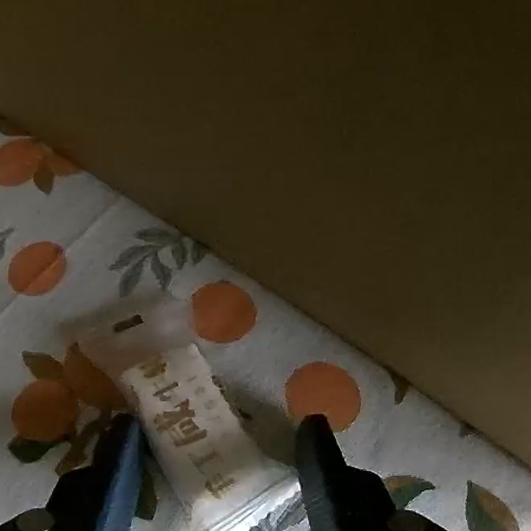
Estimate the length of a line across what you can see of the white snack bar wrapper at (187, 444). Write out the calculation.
True size ≈ 5.0 cm
Edges: (130, 367), (250, 528)
Size in pixels = √((250 - 130)² + (528 - 367)²) = 201 px
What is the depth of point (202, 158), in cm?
11.7
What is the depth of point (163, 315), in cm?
14.3
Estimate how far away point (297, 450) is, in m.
0.114
